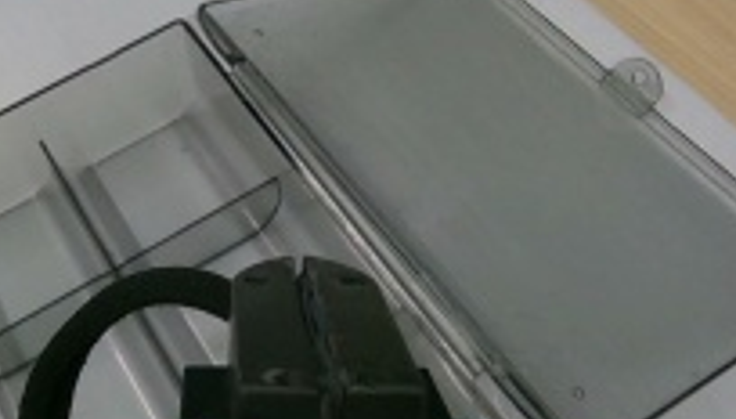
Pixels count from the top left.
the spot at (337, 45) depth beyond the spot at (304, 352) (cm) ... 21
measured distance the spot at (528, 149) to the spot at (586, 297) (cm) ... 6
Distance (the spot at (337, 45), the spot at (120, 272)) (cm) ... 12
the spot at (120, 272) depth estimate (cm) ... 24
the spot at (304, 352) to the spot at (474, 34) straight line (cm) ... 25
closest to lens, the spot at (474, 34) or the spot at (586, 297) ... spot at (586, 297)
